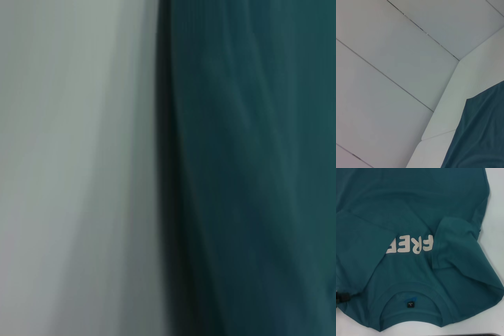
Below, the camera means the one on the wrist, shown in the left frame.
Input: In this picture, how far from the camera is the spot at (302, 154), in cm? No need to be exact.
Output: 24 cm
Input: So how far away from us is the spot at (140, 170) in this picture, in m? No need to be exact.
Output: 0.18 m
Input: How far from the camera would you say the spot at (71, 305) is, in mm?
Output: 167 mm
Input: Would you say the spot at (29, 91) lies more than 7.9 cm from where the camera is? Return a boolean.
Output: True
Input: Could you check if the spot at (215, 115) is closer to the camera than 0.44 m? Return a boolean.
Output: True
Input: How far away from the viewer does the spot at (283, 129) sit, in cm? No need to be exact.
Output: 22 cm
